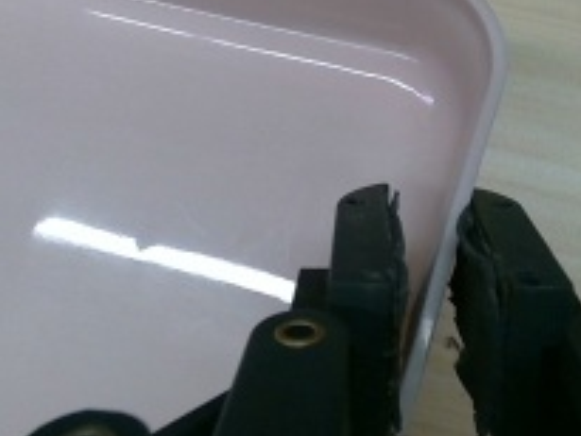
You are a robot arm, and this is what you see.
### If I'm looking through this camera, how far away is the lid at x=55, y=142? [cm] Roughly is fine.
19cm

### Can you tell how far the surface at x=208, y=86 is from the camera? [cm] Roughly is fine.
19cm

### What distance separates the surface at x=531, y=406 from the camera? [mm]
73mm

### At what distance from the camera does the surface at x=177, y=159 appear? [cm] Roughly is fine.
18cm

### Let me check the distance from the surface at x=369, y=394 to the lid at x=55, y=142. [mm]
149mm

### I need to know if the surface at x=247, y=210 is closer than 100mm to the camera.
no

